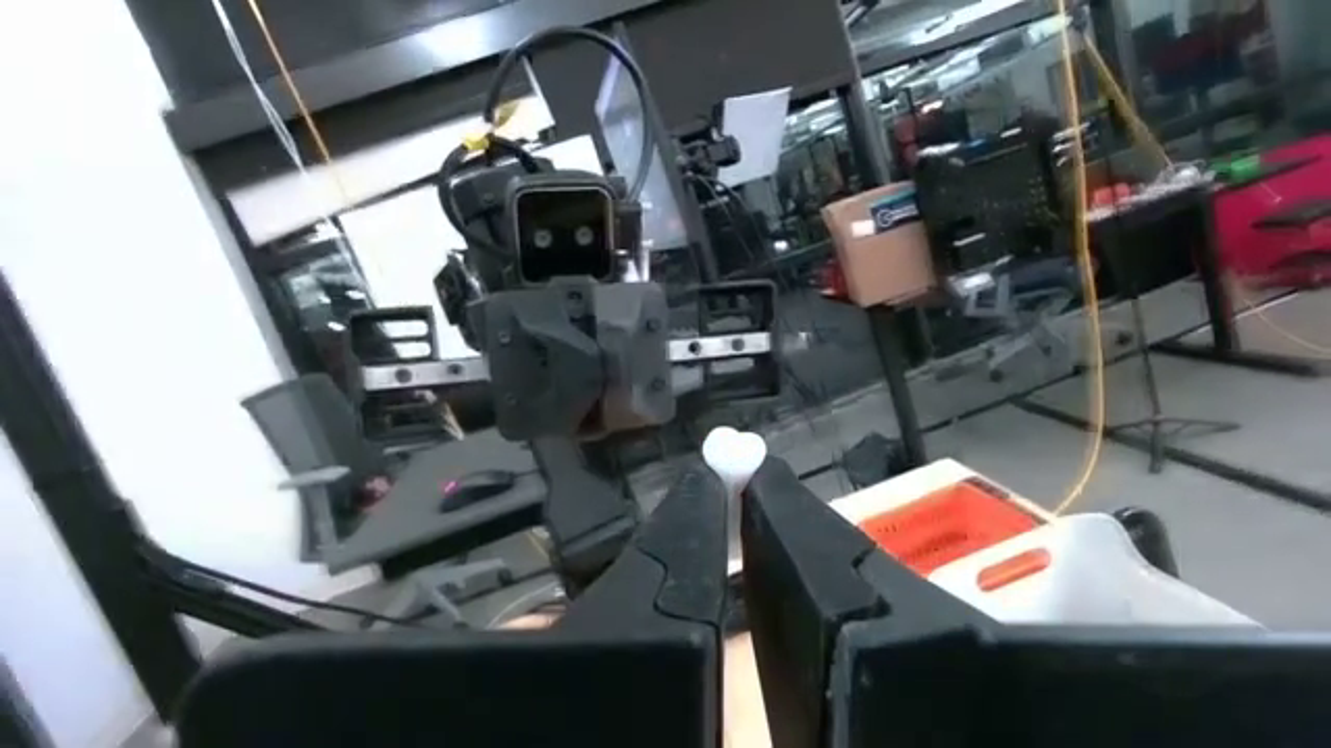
Input: Tell me the width of the cardboard box at column 876, row 225 in the real world.
Options: 0.8 m | 0.3 m | 0.5 m | 0.2 m
Output: 0.3 m
